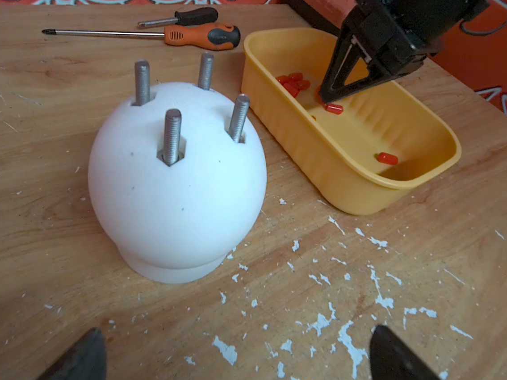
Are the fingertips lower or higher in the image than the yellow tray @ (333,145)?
lower
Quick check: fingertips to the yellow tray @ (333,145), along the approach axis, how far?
18.5 centimetres
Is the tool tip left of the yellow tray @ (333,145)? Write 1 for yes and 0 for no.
1
